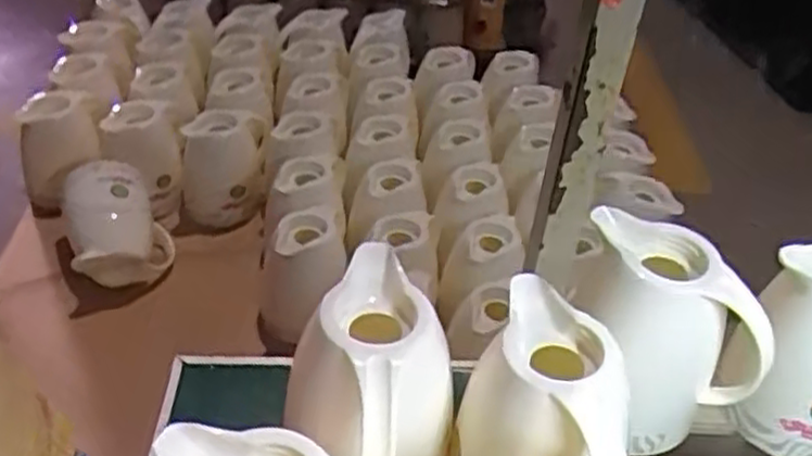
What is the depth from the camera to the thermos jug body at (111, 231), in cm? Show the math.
Edges: (113, 160), (113, 288)
Physical size across the view ~ 22.1 cm
Apparent size = 288 - 160 = 128 px
Focal length ~ 820 px
Depth = focal length * physical size / apparent size = 820 * 22.1 / 128 = 141.6 cm
